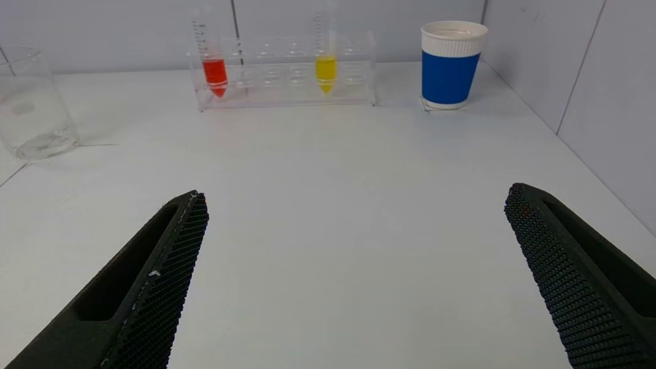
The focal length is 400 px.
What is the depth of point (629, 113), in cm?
33.4
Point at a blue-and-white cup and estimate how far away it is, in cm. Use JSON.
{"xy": [452, 38], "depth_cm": 44.6}
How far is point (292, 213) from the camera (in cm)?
35.2
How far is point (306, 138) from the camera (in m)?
0.46
